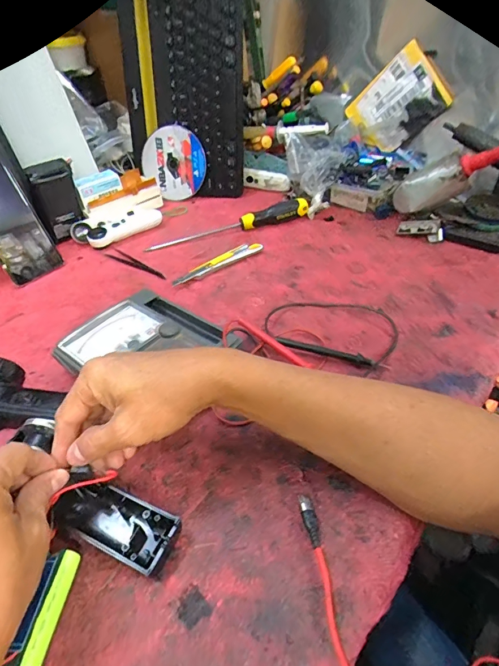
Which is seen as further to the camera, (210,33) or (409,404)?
(210,33)

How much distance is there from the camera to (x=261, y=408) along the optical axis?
28.6 cm

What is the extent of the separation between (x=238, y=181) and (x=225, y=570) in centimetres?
57.9

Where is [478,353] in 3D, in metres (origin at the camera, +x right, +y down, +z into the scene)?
(0.222, 0.020, 0.398)

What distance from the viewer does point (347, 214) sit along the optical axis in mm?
629

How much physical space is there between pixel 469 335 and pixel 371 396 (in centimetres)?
20.2

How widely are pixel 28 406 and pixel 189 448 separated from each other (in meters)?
0.156

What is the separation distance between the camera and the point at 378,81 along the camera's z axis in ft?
2.157

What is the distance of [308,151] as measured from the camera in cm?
65.8

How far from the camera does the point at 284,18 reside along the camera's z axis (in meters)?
0.741

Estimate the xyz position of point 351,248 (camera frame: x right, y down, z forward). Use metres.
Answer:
(0.137, -0.115, 0.558)

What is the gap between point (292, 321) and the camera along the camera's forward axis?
45.7 cm

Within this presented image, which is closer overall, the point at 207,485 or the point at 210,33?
the point at 207,485

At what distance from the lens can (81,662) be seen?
0.245m

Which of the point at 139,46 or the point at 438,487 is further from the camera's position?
the point at 139,46

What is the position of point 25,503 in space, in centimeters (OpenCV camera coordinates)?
(-14.0, 10.7, 25.9)

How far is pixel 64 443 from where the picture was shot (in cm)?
29.1

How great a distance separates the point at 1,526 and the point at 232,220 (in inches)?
19.93

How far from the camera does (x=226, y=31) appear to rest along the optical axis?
59.3cm

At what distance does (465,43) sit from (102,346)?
733mm

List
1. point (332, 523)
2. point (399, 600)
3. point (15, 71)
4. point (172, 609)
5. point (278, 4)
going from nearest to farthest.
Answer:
point (172, 609) < point (332, 523) < point (399, 600) < point (15, 71) < point (278, 4)

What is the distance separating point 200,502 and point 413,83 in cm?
63.8

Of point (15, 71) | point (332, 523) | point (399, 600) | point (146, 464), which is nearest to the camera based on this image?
point (332, 523)
